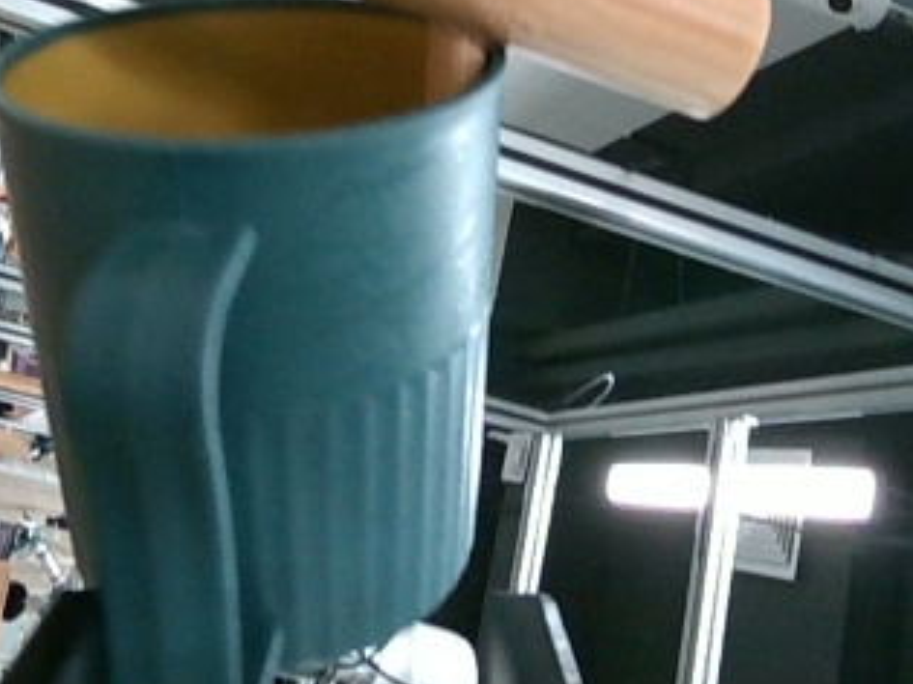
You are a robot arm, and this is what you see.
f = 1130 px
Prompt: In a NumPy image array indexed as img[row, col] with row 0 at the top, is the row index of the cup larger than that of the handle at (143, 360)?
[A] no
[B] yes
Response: A

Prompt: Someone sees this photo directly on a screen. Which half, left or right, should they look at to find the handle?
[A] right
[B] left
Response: B

